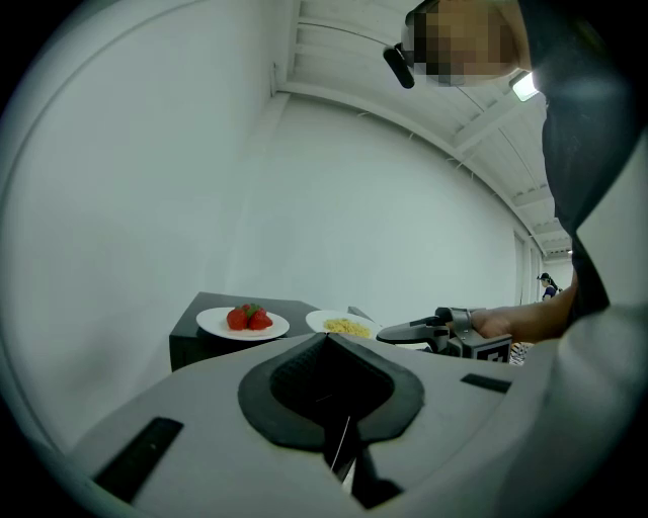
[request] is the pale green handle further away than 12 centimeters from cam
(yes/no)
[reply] I can't tell, because I don't see any pale green handle.
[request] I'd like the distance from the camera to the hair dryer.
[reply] I don't see any hair dryer in this image.
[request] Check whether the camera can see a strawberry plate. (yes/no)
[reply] yes
